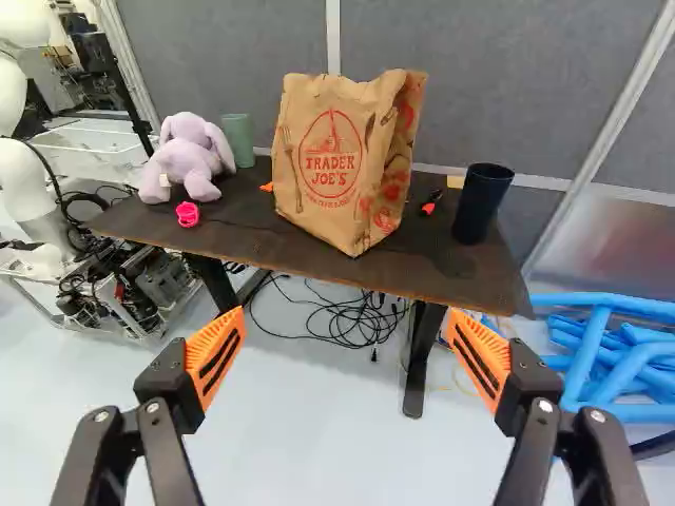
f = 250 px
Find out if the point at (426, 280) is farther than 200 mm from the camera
Yes.
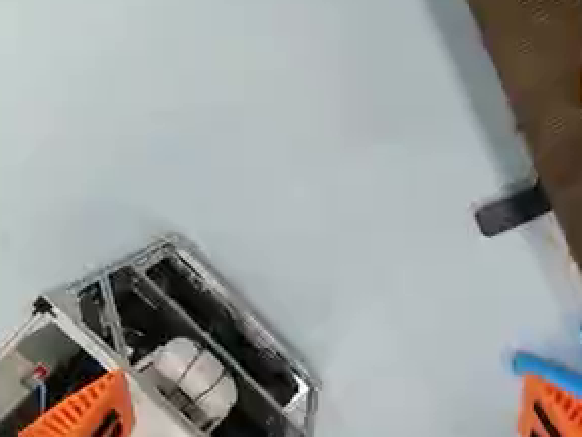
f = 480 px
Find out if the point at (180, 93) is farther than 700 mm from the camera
Yes.
